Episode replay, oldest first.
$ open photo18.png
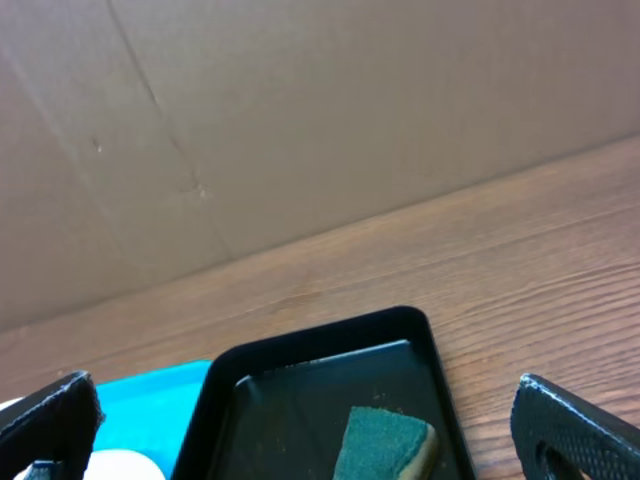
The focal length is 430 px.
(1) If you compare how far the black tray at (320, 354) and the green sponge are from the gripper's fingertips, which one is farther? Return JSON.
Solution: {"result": "black tray"}
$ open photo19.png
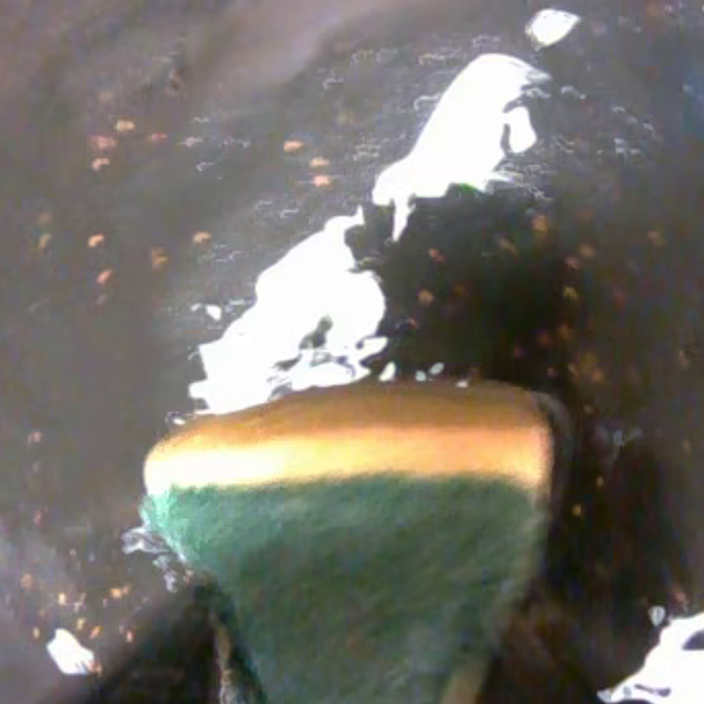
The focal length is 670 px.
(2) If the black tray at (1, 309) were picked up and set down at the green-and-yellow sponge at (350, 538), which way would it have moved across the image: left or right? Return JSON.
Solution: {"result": "right"}
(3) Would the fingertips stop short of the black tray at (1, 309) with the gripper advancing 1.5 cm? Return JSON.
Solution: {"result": true}
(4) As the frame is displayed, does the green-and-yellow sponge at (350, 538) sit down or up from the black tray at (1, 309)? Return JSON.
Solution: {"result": "down"}
